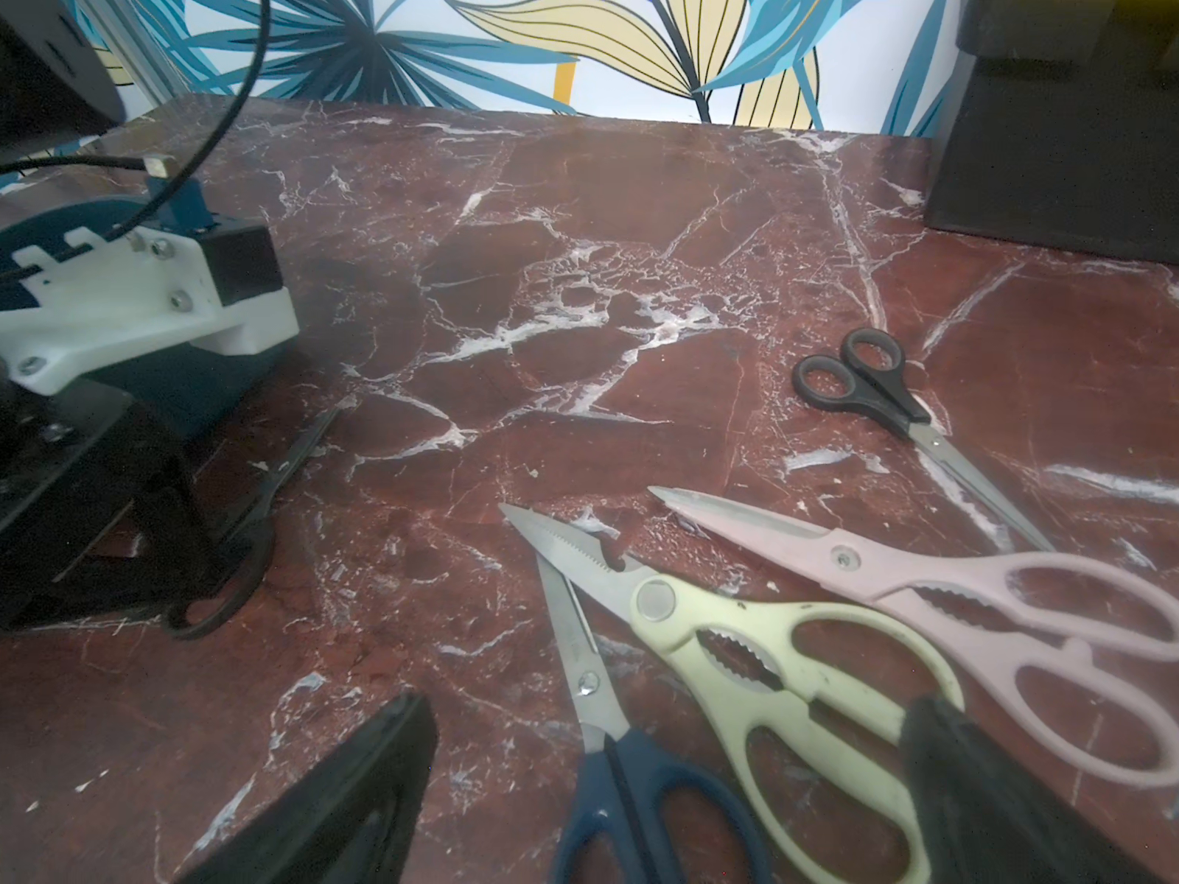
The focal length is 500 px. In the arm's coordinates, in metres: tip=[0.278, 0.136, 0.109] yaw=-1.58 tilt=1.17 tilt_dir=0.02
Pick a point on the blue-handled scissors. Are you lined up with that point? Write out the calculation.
Blue-handled scissors: at (618, 766)
Spot straight below the gripper: (677, 791)
Gap right in the image ~ -0.020 m
Gap up in the image ~ 0.007 m
Image right, in the arm's axes = (cos(yaw), sin(yaw)) = (cos(-1.58), sin(-1.58)) = (-0.009, -1.000)
Image up, in the arm's axes = (-sin(yaw), cos(yaw)) = (1.000, -0.009)
Move = gap right * image right + gap up * image up = -0.020 * (-0.009, -1.000) + 0.007 * (1.000, -0.009) = (0.007, 0.020) m
Goal = tip + move = (0.278, 0.136) + (0.007, 0.020) = (0.285, 0.156) m
Distance to move = sqrt(0.007**2 + 0.020**2) = 0.021 m
Lined up (within 0.02 m)? 0.021 >= 0.02, so no
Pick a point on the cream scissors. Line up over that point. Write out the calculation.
Cream scissors: at (771, 659)
Spot straight below the gripper: (677, 791)
Gap right in the image ~ 0.035 m
Gap up in the image ~ 0.038 m
Image right, in the arm's axes = (cos(yaw), sin(yaw)) = (cos(-1.58), sin(-1.58)) = (-0.009, -1.000)
Image up, in the arm's axes = (-sin(yaw), cos(yaw)) = (1.000, -0.009)
Move = gap right * image right + gap up * image up = 0.035 * (-0.009, -1.000) + 0.038 * (1.000, -0.009) = (0.038, -0.035) m
Goal = tip + move = (0.278, 0.136) + (0.038, -0.035) = (0.316, 0.101) m
Distance to move = sqrt(0.038**2 + (-0.035)**2) = 0.052 m
Lined up already (within 0.02 m)? 0.052 >= 0.02, so no
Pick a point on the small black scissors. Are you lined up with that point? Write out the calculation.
Small black scissors: at (872, 390)
Spot straight below the gripper: (677, 791)
Gap right in the image ~ 0.103 m
Gap up in the image ~ 0.162 m
Image right, in the arm's axes = (cos(yaw), sin(yaw)) = (cos(-1.58), sin(-1.58)) = (-0.009, -1.000)
Image up, in the arm's axes = (-sin(yaw), cos(yaw)) = (1.000, -0.009)
Move = gap right * image right + gap up * image up = 0.103 * (-0.009, -1.000) + 0.162 * (1.000, -0.009) = (0.161, -0.104) m
Goal = tip + move = (0.278, 0.136) + (0.161, -0.104) = (0.439, 0.032) m
Distance to move = sqrt(0.161**2 + (-0.104)**2) = 0.192 m
Lined up (within 0.02 m)? 0.192 >= 0.02, so no
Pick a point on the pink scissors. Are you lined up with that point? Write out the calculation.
Pink scissors: at (962, 597)
Spot straight below the gripper: (677, 791)
Gap right in the image ~ 0.116 m
Gap up in the image ~ 0.063 m
Image right, in the arm's axes = (cos(yaw), sin(yaw)) = (cos(-1.58), sin(-1.58)) = (-0.009, -1.000)
Image up, in the arm's axes = (-sin(yaw), cos(yaw)) = (1.000, -0.009)
Move = gap right * image right + gap up * image up = 0.116 * (-0.009, -1.000) + 0.063 * (1.000, -0.009) = (0.062, -0.117) m
Goal = tip + move = (0.278, 0.136) + (0.062, -0.117) = (0.340, 0.019) m
Distance to move = sqrt(0.062**2 + (-0.117)**2) = 0.132 m
Lined up (within 0.02 m)? 0.132 >= 0.02, so no
